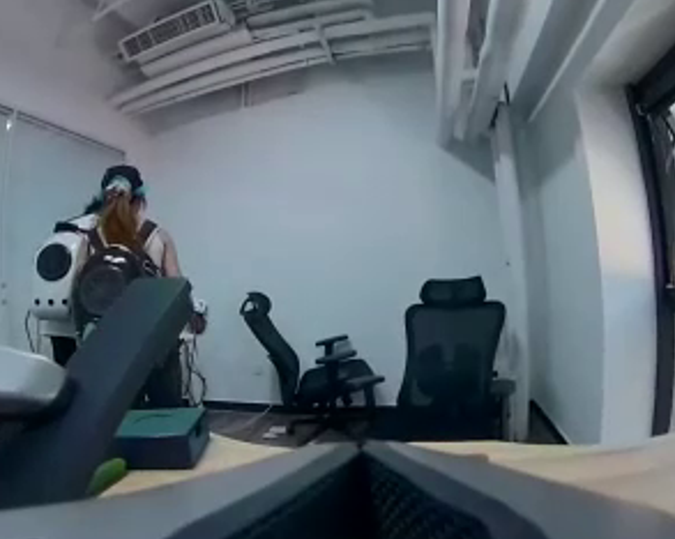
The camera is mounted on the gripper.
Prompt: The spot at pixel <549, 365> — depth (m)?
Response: 1.768 meters

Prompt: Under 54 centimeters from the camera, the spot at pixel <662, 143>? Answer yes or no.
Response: no

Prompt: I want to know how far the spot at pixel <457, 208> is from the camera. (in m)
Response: 2.244 meters

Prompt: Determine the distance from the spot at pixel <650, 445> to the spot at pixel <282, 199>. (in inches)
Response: 98.2 inches

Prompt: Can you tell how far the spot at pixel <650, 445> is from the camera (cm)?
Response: 39.7 centimeters

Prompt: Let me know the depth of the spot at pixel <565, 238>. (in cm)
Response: 146.4 centimeters

